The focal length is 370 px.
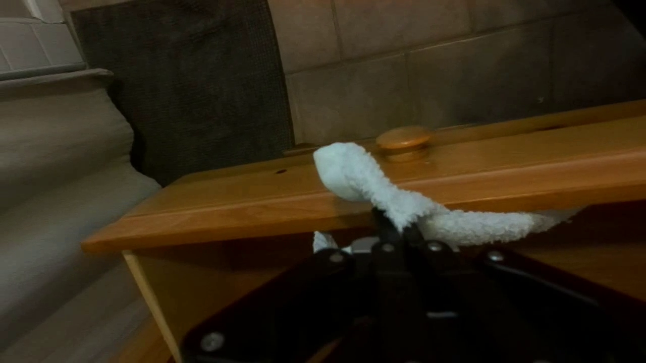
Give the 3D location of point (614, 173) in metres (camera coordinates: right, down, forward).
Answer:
(0.155, -0.006, 0.198)

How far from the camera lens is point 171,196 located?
0.340 meters

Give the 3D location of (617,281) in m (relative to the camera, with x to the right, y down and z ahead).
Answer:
(0.274, 0.091, 0.349)

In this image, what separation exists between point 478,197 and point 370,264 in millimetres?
119

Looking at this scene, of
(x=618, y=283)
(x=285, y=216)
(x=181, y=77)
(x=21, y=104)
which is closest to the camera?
(x=285, y=216)

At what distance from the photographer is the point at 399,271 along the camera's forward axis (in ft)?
0.359

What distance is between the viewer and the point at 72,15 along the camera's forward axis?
1.033 metres

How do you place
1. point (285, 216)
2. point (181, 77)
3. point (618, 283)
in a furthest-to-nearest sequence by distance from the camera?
point (181, 77), point (618, 283), point (285, 216)

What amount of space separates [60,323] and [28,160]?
1.210 ft

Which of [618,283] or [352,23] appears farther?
[352,23]

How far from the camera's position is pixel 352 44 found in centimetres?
88.3

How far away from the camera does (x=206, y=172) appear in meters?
0.395

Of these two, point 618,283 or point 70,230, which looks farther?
point 70,230

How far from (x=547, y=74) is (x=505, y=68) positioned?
8.6 centimetres

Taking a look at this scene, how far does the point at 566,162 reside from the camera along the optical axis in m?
0.214

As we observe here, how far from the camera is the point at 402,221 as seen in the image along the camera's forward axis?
0.499 feet

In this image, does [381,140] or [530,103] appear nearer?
[381,140]

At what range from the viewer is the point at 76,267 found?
84.7 centimetres

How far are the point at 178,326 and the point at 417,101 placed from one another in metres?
0.726

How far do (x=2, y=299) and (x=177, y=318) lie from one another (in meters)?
0.584

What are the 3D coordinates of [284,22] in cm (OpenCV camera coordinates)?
(-9.9, -39.4, 90.3)

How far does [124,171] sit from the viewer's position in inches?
41.95

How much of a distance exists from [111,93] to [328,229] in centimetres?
110.4
